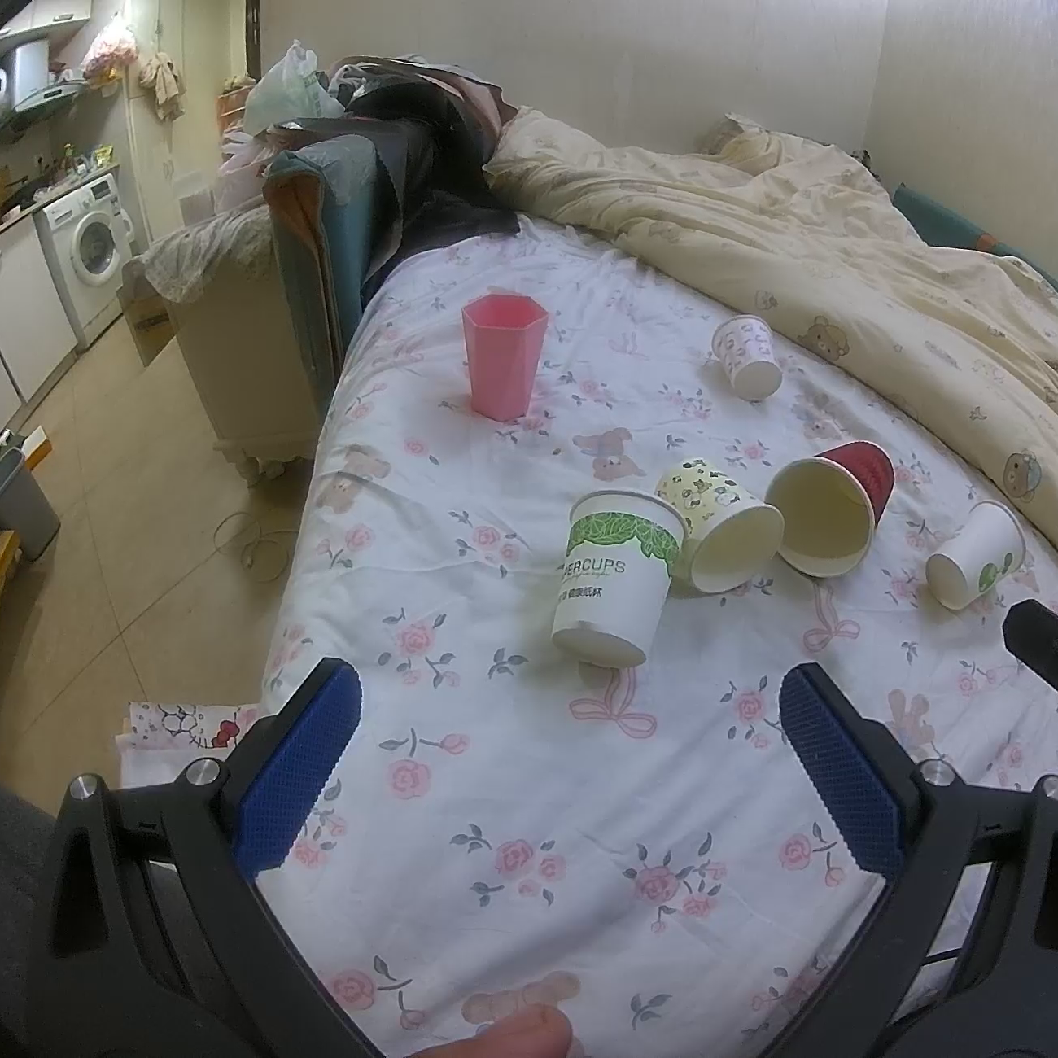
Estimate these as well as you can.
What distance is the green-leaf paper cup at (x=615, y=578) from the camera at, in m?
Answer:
Approximately 0.252 meters.
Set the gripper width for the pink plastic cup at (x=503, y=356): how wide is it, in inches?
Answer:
2.3 inches wide.
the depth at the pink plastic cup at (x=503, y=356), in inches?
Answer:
That's 14.7 inches.
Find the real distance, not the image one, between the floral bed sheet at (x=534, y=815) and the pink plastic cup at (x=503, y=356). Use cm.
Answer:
Straight line: 31.5 centimeters.
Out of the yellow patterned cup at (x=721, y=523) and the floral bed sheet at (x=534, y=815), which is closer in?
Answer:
The floral bed sheet sits closer.
